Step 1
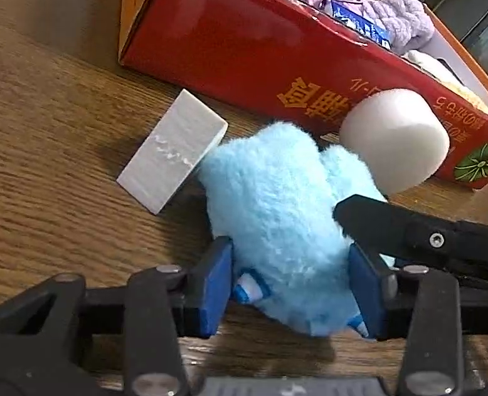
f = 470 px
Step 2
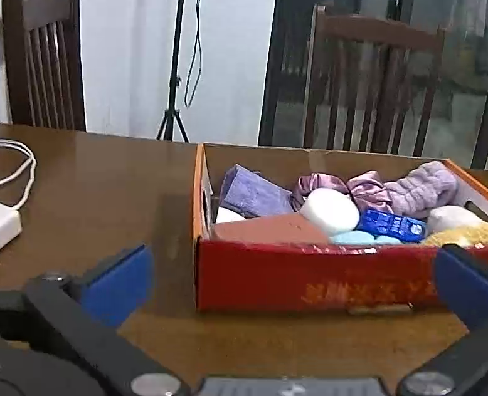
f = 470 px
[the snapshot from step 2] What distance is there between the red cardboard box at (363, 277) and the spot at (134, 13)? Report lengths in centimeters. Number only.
177.8
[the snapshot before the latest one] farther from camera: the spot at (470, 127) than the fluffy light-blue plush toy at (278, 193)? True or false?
True.
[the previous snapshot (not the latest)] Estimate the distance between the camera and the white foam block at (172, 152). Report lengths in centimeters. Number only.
16.8
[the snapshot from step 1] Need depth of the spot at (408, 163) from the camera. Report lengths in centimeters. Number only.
25.1
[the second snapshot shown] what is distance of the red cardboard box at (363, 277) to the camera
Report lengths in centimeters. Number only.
37.4
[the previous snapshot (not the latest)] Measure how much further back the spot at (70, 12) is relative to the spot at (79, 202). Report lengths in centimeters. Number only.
6.0
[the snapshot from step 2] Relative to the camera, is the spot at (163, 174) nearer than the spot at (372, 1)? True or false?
True.
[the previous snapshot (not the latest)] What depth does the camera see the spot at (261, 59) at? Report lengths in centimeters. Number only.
22.5
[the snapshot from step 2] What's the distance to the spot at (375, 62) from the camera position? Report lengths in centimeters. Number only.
136.3
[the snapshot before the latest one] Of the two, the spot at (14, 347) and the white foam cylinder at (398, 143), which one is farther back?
white foam cylinder at (398, 143)
